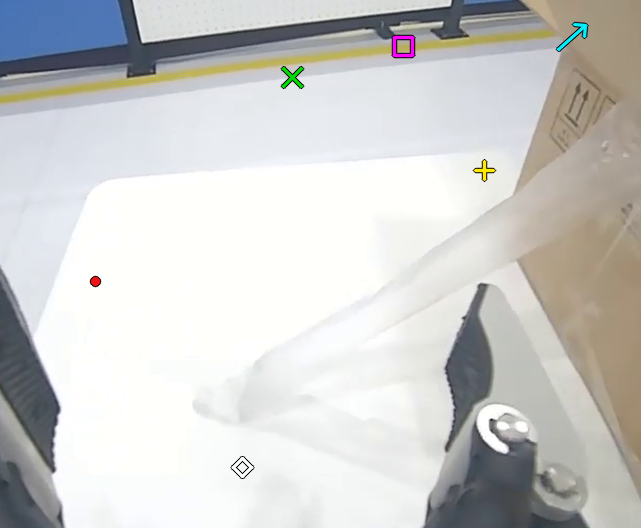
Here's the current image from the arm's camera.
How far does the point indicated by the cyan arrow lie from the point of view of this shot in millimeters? 279
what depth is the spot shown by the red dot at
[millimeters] 393
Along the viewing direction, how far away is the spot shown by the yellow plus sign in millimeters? 510
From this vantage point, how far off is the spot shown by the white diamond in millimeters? 291
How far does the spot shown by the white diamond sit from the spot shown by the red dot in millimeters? 208
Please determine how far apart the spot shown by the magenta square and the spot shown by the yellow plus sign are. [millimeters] 1928
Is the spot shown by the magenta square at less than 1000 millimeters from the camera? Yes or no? no
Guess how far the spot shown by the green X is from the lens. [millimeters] 2055
